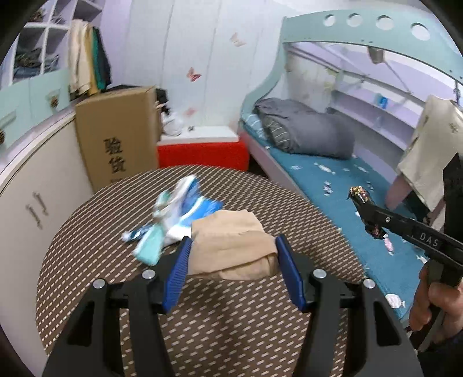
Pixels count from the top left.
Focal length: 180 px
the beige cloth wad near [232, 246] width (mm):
52
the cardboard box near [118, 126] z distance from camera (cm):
72.2
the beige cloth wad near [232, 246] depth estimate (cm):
10.7
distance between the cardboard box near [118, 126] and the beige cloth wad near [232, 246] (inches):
36.4
